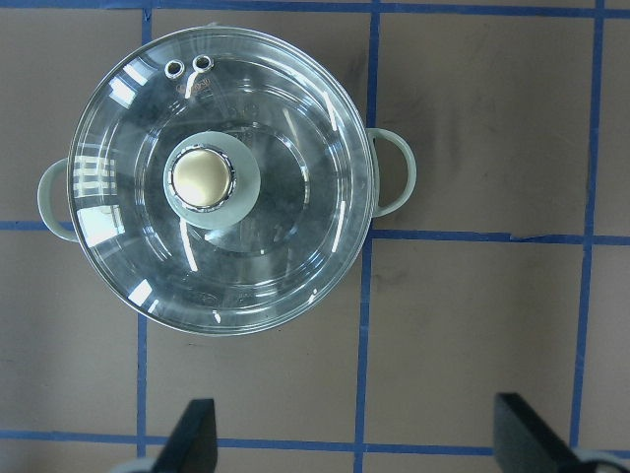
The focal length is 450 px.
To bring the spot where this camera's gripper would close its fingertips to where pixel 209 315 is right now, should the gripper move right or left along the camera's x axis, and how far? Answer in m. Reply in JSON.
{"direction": "left", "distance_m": 0.101}

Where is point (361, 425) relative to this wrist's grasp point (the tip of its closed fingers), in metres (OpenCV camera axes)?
(0.034, 0.152, 0.343)

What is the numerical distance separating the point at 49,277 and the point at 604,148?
0.615 m

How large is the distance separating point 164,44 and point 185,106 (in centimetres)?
6.3

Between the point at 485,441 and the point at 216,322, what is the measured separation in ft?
1.108

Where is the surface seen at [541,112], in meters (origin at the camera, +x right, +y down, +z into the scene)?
(0.233, -0.127, 0.478)

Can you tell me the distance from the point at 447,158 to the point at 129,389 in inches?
16.95

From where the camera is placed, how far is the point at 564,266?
48.7 centimetres

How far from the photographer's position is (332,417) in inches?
19.77

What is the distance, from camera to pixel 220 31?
351 millimetres

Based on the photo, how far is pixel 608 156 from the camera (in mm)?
479

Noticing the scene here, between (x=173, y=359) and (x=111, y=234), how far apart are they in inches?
7.39

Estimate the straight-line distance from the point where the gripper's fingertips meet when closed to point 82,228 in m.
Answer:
0.289

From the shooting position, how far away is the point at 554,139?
0.480 meters

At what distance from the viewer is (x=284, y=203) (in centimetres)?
44.4

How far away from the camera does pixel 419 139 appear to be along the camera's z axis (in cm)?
48.2

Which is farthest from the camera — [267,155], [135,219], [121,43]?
[121,43]

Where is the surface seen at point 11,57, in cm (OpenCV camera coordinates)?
(-33.3, -18.9, 48.6)

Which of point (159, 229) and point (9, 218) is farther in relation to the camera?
point (9, 218)

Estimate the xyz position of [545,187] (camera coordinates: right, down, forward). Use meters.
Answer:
(0.239, -0.049, 0.483)

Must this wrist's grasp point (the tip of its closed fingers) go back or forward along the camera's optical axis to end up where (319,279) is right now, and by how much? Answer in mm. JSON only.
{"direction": "forward", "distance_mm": 206}

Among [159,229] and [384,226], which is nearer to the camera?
[159,229]

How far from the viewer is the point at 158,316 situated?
36.2 centimetres

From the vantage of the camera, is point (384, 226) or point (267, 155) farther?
point (384, 226)

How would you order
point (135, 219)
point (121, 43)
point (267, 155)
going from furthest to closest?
point (121, 43)
point (267, 155)
point (135, 219)

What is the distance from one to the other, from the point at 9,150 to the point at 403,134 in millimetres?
427

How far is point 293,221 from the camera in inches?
17.30
